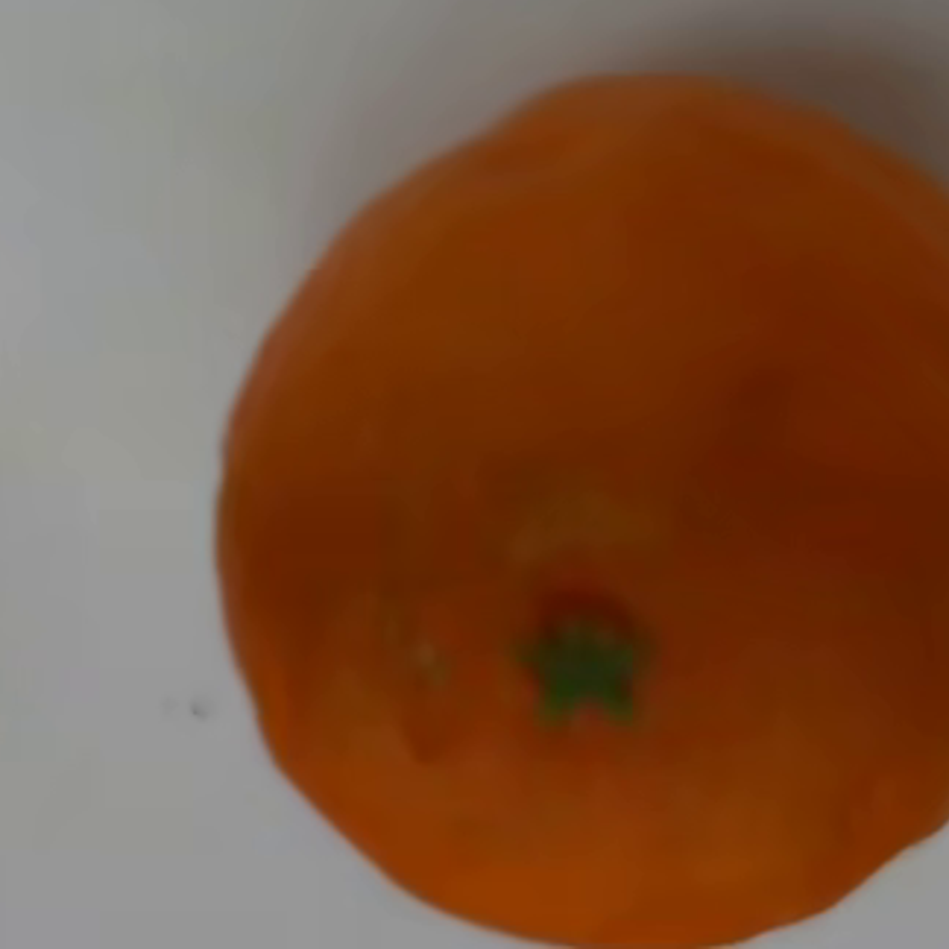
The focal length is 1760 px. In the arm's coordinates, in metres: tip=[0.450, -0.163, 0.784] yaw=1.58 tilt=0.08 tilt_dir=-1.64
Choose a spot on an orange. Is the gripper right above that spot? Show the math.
Orange: at (657, 496)
Where the gripper would land: (543, 630)
Offset right in the picture ≈ 0.008 m
Offset up in the picture ≈ 0.009 m
Picture right, in the arm's axes = (cos(yaw), sin(yaw)) = (cos(1.58), sin(1.58)) = (-0.009, 1.000)
Picture up, in the arm's axes = (-sin(yaw), cos(yaw)) = (-1.000, -0.009)
Move = offset right × picture right + offset up × picture up = 0.008 × (-0.009, 1.000) + 0.009 × (-1.000, -0.009) = (-0.009, 0.008) m
Goal = tip + move = (0.450, -0.163) + (-0.009, 0.008) = (0.441, -0.155) m
Distance to move = √((-0.009)² + 0.008²) = 0.012 m
Lined up (within 0.02 m)? 0.012 < 0.02, so yes
